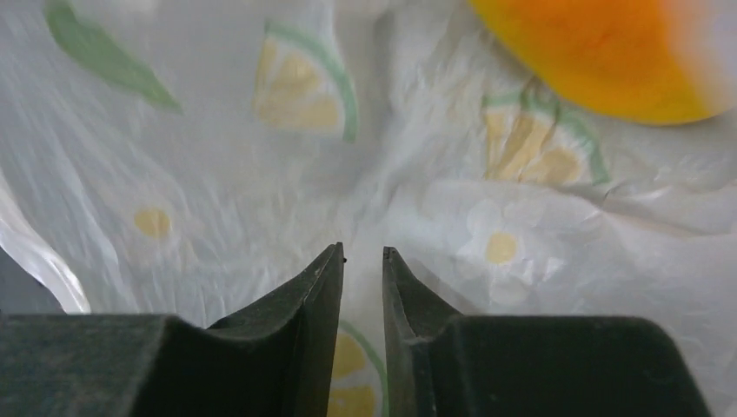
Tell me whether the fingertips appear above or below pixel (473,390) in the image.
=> above
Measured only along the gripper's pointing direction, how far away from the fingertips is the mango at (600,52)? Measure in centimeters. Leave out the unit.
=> 7
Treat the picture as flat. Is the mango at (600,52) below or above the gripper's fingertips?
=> above
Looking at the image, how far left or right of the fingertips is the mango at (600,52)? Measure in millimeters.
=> right 98
